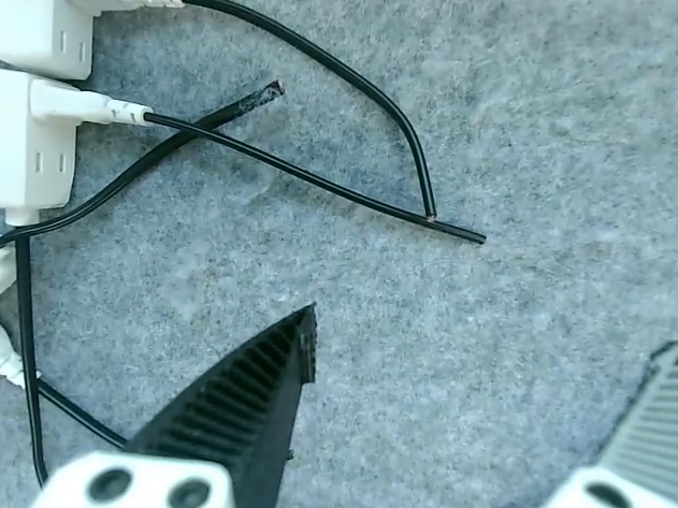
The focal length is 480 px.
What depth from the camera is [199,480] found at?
7.8 centimetres

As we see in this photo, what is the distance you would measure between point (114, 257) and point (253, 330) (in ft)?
0.226

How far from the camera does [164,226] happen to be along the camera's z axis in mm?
208

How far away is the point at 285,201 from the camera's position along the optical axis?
0.660 ft

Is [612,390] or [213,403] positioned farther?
[612,390]

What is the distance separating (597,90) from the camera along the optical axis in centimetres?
18.4

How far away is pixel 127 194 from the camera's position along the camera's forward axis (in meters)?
0.209

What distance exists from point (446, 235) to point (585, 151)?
0.060 metres

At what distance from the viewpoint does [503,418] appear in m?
0.191

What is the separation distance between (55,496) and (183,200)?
0.488 feet

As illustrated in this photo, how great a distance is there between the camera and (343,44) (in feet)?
0.631

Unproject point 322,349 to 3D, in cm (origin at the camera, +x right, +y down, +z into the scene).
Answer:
(-0.7, 4.0, 20.2)

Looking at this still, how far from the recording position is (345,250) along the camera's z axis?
0.652ft

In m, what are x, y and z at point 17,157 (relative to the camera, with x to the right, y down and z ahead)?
(-0.114, -0.034, 0.173)

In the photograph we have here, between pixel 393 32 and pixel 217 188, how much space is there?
0.095 metres

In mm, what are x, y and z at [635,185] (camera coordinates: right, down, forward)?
(111, -26, 183)

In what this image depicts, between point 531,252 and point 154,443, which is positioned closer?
point 154,443

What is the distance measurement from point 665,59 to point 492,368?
0.133m

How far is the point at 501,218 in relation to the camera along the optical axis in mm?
190

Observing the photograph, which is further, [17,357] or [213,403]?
[17,357]

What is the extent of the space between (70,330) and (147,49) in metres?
0.125
